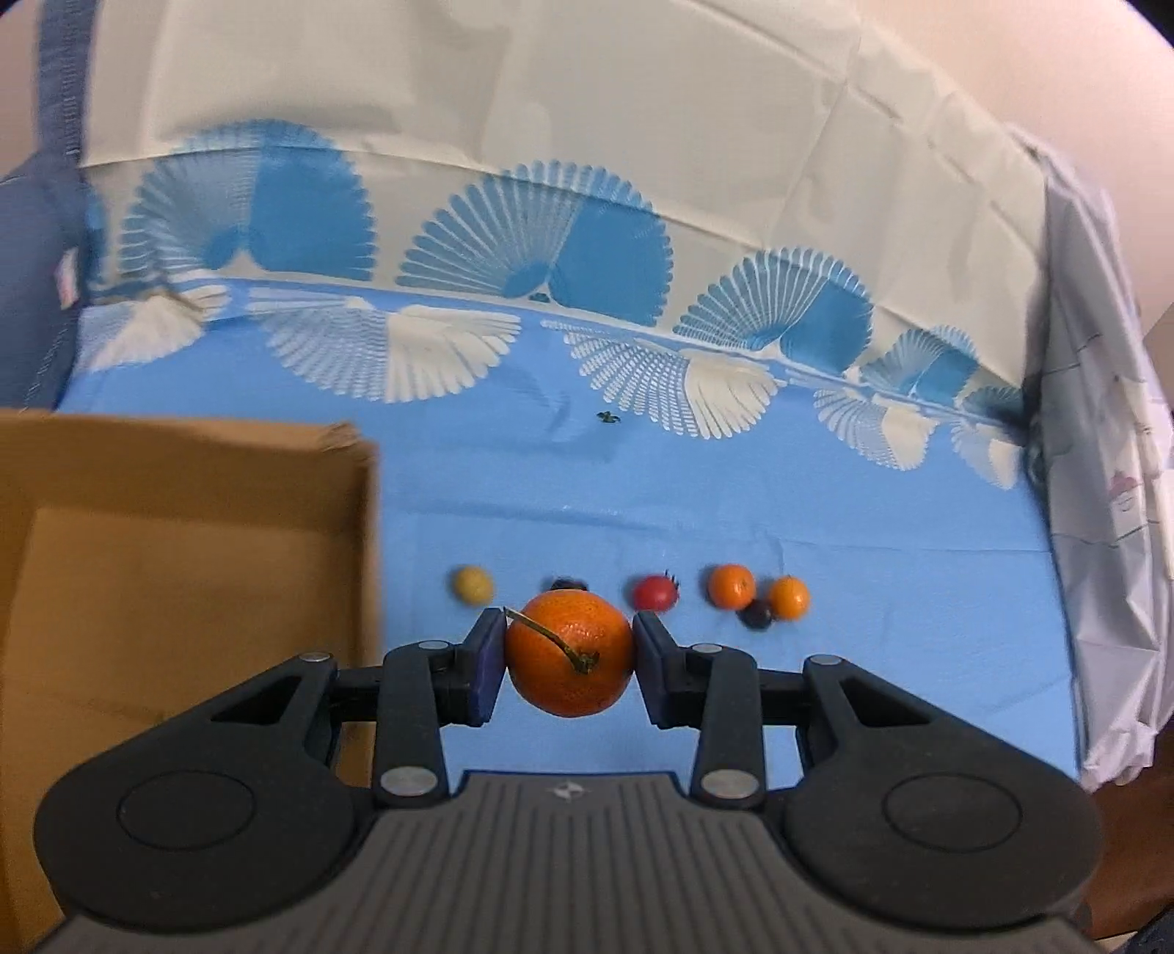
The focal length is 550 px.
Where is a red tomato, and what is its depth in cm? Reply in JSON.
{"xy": [658, 594], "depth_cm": 39.4}
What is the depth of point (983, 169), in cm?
45.2
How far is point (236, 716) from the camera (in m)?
0.071
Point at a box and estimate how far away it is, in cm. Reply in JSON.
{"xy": [173, 558], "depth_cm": 28.3}
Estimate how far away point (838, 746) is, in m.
0.064
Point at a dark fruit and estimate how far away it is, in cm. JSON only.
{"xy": [756, 617], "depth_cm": 41.9}
